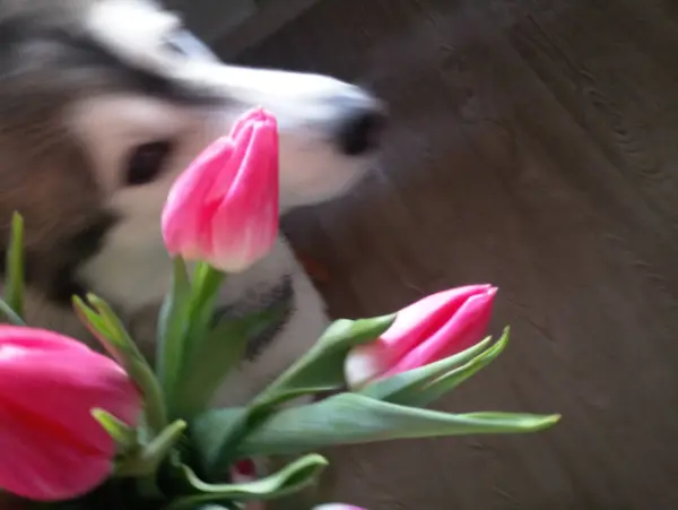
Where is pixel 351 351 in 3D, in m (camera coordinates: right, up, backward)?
(0.01, -0.05, -0.41)

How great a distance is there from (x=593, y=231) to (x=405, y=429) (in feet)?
3.38

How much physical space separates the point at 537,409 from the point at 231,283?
585 mm

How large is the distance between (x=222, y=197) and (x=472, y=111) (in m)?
1.15

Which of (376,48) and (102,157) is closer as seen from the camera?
(102,157)

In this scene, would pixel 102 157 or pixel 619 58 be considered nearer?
pixel 102 157

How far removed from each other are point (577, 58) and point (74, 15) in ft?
3.36

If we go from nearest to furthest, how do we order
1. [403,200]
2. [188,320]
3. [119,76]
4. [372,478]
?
1. [188,320]
2. [119,76]
3. [372,478]
4. [403,200]

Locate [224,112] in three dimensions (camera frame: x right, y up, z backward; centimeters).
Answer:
(-10, 13, -72)

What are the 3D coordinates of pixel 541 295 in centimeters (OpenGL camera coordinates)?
(33, -7, -127)

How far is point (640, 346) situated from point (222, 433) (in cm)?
97

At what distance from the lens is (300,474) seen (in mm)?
372

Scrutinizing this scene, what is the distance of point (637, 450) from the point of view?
1164 mm

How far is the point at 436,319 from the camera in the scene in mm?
398

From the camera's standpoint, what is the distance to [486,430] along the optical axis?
14.5 inches

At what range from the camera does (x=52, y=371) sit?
31cm

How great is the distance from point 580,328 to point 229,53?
806 millimetres

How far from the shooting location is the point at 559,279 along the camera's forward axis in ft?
4.22

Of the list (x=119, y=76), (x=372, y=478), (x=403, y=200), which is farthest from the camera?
(x=403, y=200)

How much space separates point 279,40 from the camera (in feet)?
5.02

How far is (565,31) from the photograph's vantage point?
4.87 feet

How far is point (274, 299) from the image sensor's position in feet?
2.94

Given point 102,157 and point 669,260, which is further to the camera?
point 669,260
